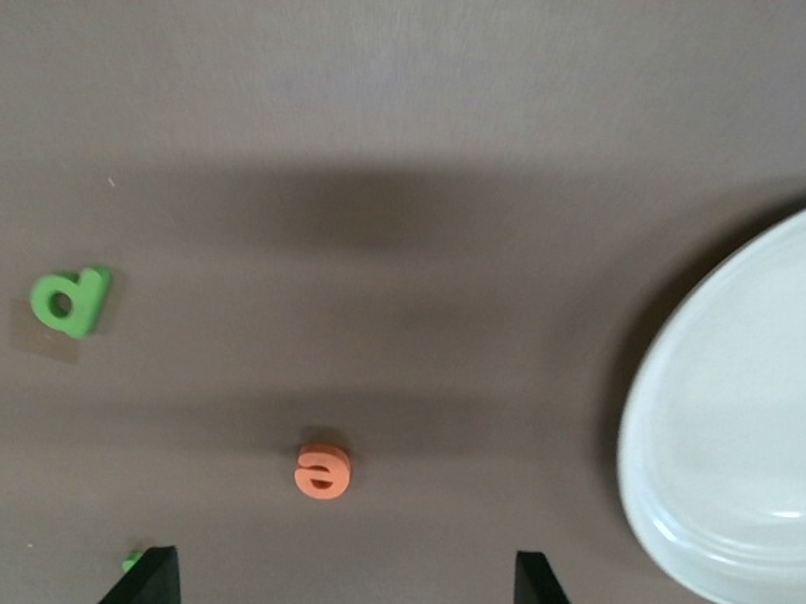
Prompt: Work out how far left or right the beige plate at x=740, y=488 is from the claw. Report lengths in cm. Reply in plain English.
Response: About 17.3 cm to the right, I think.

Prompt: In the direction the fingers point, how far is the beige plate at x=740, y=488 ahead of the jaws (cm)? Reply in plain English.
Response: Roughly 9.4 cm.

